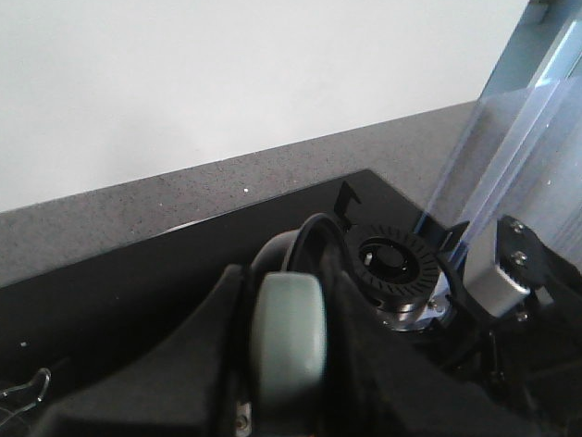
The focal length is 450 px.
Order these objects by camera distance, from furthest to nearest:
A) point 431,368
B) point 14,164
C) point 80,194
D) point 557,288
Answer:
point 80,194 → point 14,164 → point 557,288 → point 431,368

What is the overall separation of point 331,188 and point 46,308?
0.384 metres

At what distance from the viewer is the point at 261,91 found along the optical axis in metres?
0.599

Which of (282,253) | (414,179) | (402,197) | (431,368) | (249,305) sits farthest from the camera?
(414,179)

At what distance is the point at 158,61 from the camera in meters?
0.482

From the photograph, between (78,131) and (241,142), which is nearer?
(78,131)

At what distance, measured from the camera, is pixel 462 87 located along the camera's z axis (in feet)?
2.993

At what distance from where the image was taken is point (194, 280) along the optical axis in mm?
481

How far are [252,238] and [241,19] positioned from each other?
25.2cm

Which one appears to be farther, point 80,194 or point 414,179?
point 414,179

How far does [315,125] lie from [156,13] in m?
0.326

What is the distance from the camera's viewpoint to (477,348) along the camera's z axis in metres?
0.297

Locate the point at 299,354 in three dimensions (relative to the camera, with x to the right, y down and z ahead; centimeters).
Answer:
(0.2, 2.6, 8.9)

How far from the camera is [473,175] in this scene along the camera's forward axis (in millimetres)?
758

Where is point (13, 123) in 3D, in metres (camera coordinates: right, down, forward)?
(-0.266, -0.091, 0.435)

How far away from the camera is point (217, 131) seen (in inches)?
23.67

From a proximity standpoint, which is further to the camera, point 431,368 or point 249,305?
point 249,305

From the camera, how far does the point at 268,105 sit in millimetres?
625

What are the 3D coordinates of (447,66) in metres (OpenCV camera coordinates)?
(0.288, -0.281, 0.830)

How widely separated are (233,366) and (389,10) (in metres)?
0.659

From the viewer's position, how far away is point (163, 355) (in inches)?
3.06

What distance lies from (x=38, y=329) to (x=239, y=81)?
1.147ft

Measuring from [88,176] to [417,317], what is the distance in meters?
0.399
